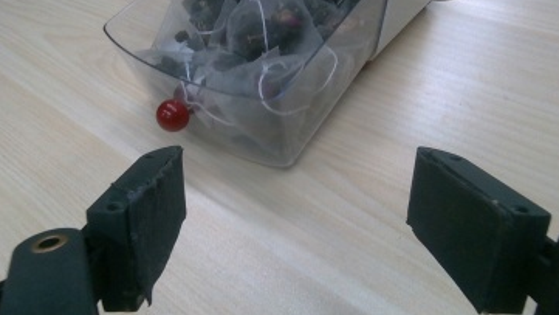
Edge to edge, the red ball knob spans 1.6 centimetres.
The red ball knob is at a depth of 17.4 centimetres.
